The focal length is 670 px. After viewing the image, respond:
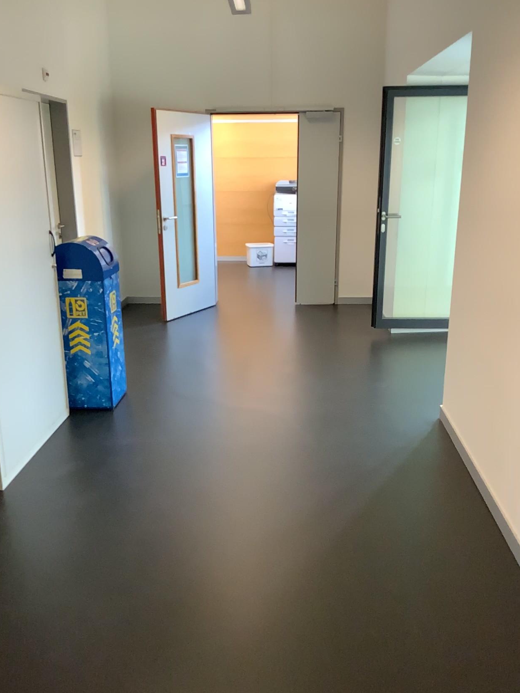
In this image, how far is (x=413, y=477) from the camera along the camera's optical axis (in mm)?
3345

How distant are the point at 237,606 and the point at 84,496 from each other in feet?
3.70

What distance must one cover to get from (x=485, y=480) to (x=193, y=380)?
2.43 m

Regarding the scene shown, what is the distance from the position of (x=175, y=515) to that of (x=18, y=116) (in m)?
2.14

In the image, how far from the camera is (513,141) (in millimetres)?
2754

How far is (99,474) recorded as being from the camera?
3422 mm

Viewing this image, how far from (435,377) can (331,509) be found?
2.10 metres

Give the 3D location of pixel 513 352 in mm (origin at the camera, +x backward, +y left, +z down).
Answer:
(-2759, -1050, 25)

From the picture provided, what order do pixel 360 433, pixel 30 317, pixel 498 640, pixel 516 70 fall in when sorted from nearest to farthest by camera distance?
pixel 498 640, pixel 516 70, pixel 30 317, pixel 360 433

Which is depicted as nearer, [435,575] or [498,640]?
[498,640]

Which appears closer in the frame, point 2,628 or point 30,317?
point 2,628

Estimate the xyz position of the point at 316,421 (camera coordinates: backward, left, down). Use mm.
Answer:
(-4085, -345, 460)

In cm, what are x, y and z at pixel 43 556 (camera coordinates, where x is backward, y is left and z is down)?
(-271, 89, 86)

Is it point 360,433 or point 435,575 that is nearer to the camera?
point 435,575

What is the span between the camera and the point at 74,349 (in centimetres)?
417

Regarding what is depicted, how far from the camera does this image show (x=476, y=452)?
10.5 feet

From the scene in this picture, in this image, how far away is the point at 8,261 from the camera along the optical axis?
3.31 metres

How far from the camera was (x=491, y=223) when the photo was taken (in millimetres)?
3063

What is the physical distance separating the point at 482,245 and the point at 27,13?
356 centimetres

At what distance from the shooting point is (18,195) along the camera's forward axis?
3.41 meters

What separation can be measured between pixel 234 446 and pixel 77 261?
4.89 ft

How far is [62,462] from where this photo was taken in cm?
357

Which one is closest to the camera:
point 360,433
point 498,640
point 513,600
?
point 498,640
